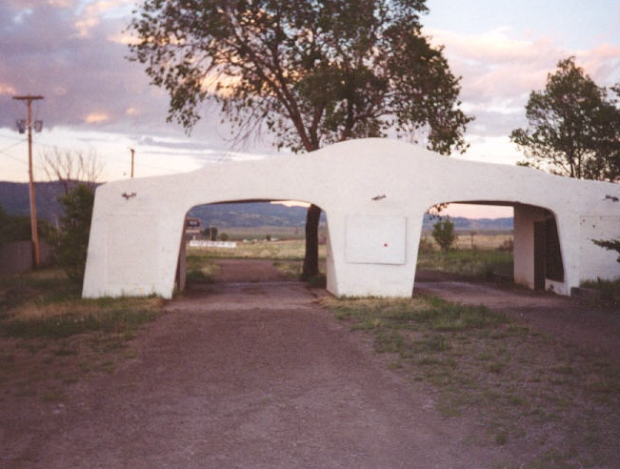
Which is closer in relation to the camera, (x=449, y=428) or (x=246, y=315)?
(x=449, y=428)

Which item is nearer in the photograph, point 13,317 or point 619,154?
point 13,317

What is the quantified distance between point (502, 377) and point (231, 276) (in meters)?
19.9

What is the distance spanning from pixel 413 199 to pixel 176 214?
636cm

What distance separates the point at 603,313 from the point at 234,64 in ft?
51.7

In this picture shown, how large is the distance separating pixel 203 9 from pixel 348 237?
1067 centimetres

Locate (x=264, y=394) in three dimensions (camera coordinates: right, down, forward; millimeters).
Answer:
(-557, 1943, 7998)

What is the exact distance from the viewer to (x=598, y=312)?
49.2ft

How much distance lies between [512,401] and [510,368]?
1.81 m

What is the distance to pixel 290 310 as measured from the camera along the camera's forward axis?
15.9 m

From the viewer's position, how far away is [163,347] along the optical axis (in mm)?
11041

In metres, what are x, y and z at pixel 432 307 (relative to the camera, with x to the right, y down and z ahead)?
(2.91, 1.73, 15.53)

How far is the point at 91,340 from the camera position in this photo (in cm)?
1139

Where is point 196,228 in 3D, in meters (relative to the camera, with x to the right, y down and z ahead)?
(-11.73, -0.64, 68.09)

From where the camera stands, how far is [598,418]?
6.82 meters

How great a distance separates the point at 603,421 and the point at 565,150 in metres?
26.6

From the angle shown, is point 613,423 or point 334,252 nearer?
point 613,423

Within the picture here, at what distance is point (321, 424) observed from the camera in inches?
265

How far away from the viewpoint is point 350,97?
2397cm

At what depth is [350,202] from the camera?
17.6 meters

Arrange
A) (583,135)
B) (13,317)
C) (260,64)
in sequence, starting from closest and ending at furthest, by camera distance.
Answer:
1. (13,317)
2. (260,64)
3. (583,135)

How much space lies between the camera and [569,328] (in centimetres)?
1261

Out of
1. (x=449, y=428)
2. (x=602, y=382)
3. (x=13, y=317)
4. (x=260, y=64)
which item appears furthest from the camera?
(x=260, y=64)
